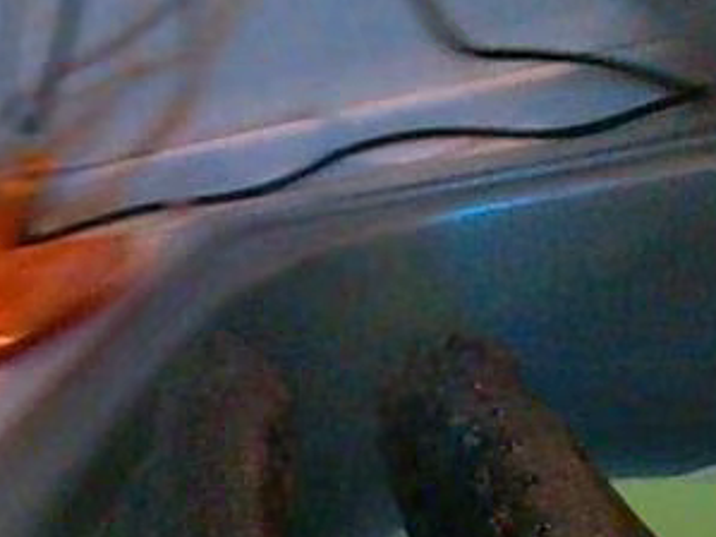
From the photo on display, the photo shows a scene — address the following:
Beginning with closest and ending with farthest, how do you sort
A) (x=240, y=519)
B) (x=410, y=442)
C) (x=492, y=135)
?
1. (x=240, y=519)
2. (x=410, y=442)
3. (x=492, y=135)

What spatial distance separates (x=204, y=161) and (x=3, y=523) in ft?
1.070

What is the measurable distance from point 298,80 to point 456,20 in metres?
0.091

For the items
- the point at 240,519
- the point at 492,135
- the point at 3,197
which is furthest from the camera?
the point at 492,135

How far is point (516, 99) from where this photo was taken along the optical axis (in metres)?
0.500

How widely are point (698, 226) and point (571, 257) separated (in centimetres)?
5.3

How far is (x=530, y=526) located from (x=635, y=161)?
39.1 centimetres

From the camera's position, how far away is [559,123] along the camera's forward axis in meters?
0.495

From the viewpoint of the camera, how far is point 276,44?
0.522 m

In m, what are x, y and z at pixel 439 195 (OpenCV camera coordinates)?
(0.037, -0.034, 0.462)

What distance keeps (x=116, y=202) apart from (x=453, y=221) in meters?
0.219

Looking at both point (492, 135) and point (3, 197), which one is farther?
point (492, 135)

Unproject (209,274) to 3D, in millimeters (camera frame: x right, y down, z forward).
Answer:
(-67, 3, 428)

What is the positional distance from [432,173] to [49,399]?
0.773ft

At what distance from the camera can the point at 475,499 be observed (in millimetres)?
75

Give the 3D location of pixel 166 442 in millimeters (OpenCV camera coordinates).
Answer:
(-16, 14, 78)

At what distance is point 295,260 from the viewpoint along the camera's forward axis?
0.431 m

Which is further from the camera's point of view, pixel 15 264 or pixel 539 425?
pixel 15 264

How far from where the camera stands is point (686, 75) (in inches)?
18.84

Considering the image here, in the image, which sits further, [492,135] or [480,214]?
[492,135]

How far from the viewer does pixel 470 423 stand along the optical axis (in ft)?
0.262

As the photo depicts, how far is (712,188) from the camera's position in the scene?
421mm

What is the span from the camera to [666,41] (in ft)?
1.587
